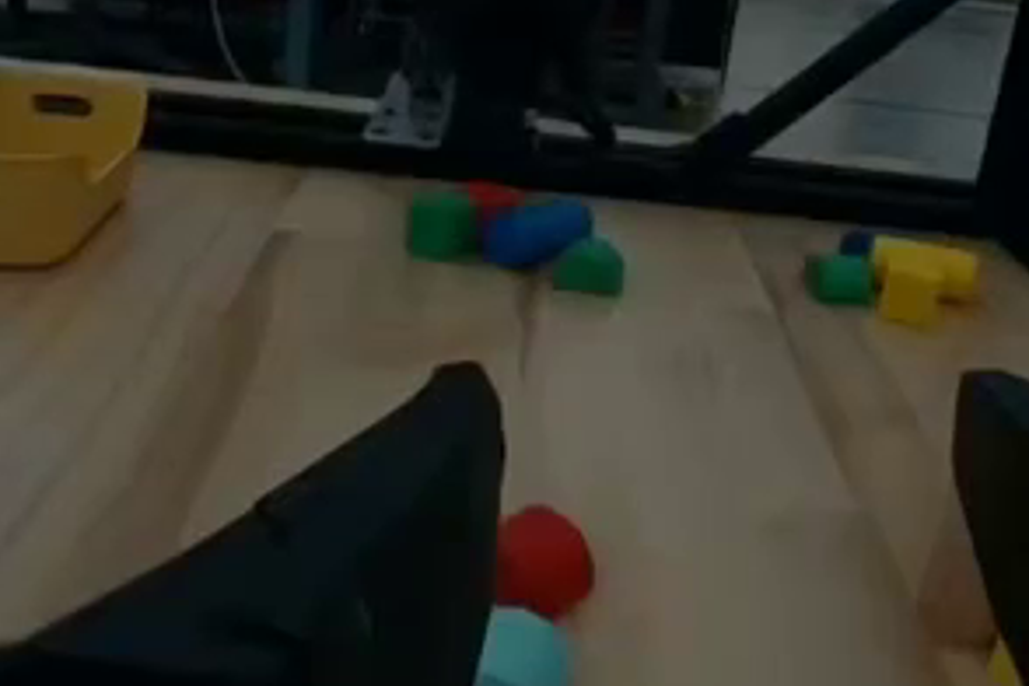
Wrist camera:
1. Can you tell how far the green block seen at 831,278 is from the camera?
65.9 cm.
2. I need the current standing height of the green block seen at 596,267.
2.1 cm.
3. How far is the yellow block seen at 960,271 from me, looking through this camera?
67.0 cm.
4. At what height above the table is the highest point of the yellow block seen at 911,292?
1.7 cm.
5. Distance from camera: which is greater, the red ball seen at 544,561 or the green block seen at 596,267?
The green block.
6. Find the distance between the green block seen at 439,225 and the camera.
61.9 cm.
